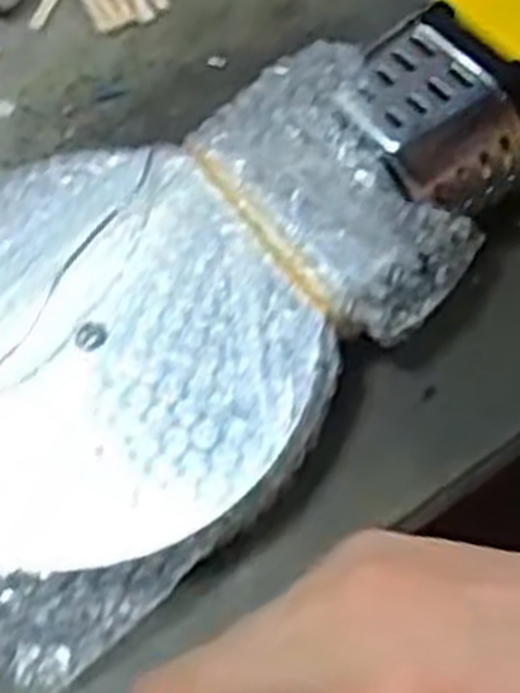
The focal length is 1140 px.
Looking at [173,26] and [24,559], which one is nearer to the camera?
[24,559]

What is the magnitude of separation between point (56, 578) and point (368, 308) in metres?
0.099

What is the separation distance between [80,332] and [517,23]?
14.4cm

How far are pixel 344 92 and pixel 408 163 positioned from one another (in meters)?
0.026

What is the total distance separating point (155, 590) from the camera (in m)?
0.269

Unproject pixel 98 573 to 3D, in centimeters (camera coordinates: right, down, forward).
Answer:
(-3.7, 5.1, 26.4)

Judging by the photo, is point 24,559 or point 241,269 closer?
point 24,559

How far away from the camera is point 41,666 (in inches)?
10.45

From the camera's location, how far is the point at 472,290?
12.85 inches

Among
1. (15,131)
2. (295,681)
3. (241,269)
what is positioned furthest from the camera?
(15,131)

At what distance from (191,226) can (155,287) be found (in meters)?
0.020

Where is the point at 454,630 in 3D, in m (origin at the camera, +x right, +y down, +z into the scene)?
(0.033, 0.048, 0.205)

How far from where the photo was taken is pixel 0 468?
0.280 meters

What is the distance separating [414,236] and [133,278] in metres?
0.074

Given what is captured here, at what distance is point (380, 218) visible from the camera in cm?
28.8

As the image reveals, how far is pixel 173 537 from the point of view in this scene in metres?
0.266

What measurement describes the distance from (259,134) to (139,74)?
8.4cm

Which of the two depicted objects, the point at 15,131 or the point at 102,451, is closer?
the point at 102,451

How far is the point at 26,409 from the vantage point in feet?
0.941

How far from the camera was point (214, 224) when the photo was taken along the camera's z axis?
304 mm

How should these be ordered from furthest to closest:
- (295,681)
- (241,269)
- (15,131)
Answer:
(15,131), (241,269), (295,681)

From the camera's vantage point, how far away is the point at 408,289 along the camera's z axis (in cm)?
29.6

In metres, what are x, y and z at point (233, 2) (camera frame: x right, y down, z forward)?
(-0.009, -0.122, 0.391)
